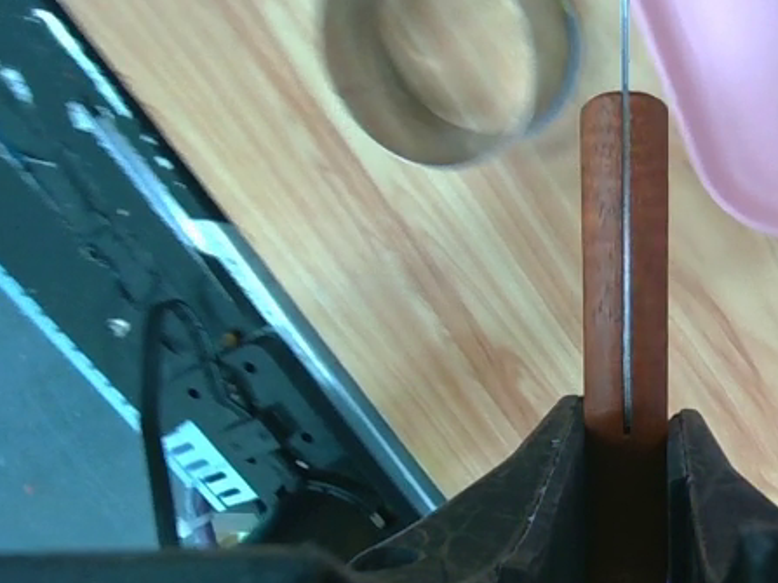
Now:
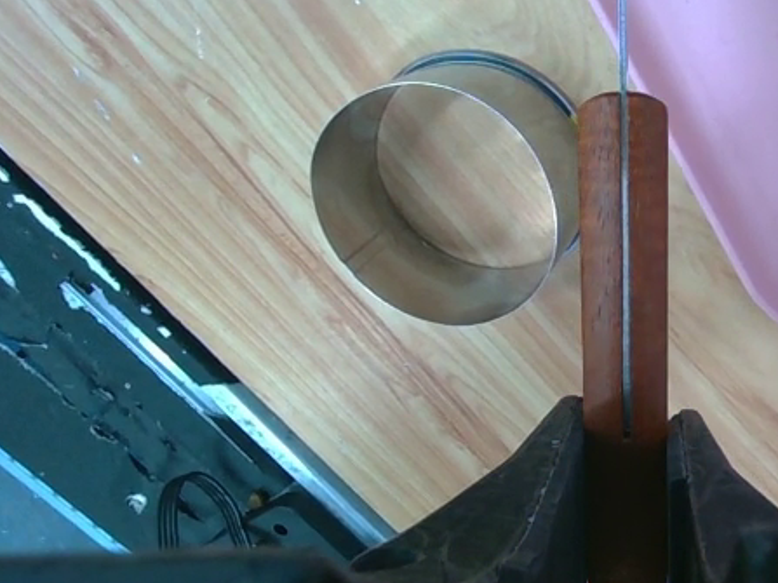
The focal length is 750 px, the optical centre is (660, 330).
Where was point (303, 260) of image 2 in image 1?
[302, 105]
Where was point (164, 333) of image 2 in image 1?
[164, 163]
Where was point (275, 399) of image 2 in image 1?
[260, 241]
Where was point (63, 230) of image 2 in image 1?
[80, 51]
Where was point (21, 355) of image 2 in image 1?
[27, 170]
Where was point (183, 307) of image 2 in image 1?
[184, 139]
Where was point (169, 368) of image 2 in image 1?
[164, 198]
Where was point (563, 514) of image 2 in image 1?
on the gripper
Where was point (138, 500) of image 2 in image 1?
[119, 324]
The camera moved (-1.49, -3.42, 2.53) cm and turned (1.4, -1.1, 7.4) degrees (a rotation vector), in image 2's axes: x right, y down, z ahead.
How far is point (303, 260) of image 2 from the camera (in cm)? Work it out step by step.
In image 1: (302, 105)
Lens distortion: small
Corrected for the turn = (302, 105) rotated by (-1.4, 1.1, -7.4) degrees = (297, 173)
Parallax in y = 173 - 260 = -87 px
Pixels from centre = 173 - 330 = -157 px
Depth = (focal length × move down - pixels from centre × move ahead) / parallax = (750 × (-3.42) - (-157) × 2.53) / (-87) = (-2565 - (-397.21)) / (-87) = -2167.79 / (-87) = 24.9 cm
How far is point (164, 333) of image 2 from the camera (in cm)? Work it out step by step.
In image 1: (164, 163)
Lens distortion: small
Corrected for the turn = (164, 163) rotated by (-1.4, 1.1, -7.4) degrees = (171, 247)
Parallax in y = 247 - 333 = -86 px
Pixels from centre = 247 - 330 = -83 px
Depth = (focal length × move down - pixels from centre × move ahead) / parallax = (750 × (-3.42) - (-83) × 2.53) / (-86) = (-2565 - (-209.99)) / (-86) = -2355.01 / (-86) = 27.4 cm
